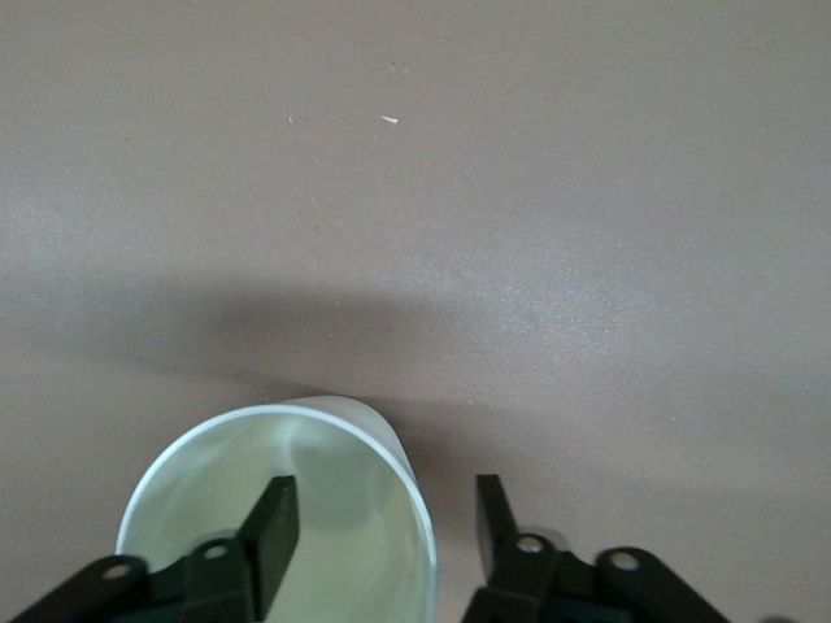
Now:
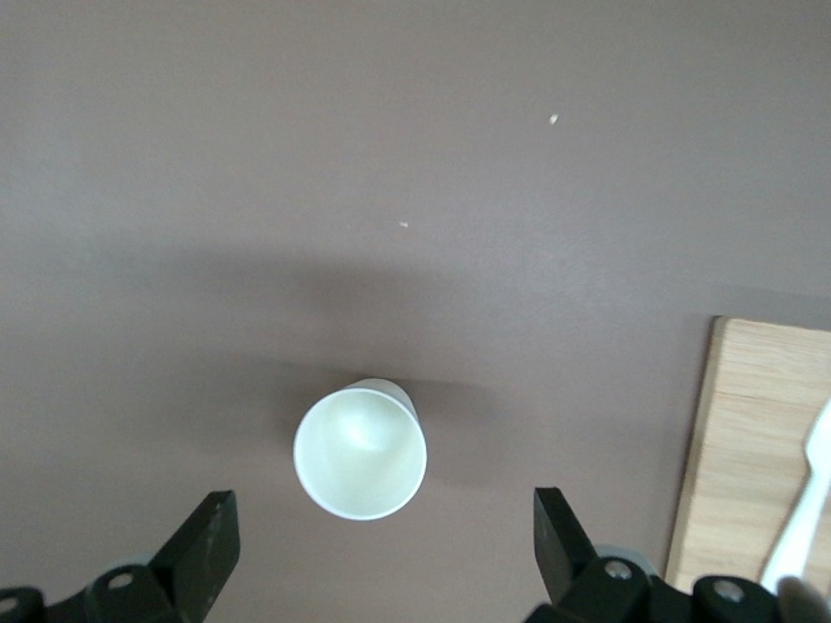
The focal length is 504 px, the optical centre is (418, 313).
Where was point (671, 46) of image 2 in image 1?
out of view
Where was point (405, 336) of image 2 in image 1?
[387, 319]
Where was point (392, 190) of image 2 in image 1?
[368, 55]
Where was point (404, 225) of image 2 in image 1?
[388, 117]
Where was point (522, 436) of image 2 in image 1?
[599, 507]
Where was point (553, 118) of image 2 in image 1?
out of view
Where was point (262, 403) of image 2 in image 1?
[117, 441]
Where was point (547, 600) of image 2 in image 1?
on the gripper
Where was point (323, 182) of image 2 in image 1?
[245, 39]
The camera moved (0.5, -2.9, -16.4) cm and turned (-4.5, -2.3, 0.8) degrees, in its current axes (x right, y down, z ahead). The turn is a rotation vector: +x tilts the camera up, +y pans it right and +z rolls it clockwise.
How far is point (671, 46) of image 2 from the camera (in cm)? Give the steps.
Match in image 1: out of view, so can't triangulate
Depth by eye ≈ 33.9 cm
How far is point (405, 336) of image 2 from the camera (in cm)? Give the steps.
Match in image 1: (387, 319)
Lens distortion: small
Corrected for the turn = (387, 319) rotated by (4.5, 2.3, -0.8) degrees = (407, 280)
Disparity in y = 280 − 336 = -56 px
Pixels from centre = 280 − 313 = -33 px
Depth = (focal length × move down − pixels from centre × move ahead) ÷ disparity = (504 × (-2.9) − (-33) × (-16.4)) ÷ (-56) = (-1461.6 − 541.2) ÷ (-56) = -2002.8 ÷ (-56) = 35.8 cm
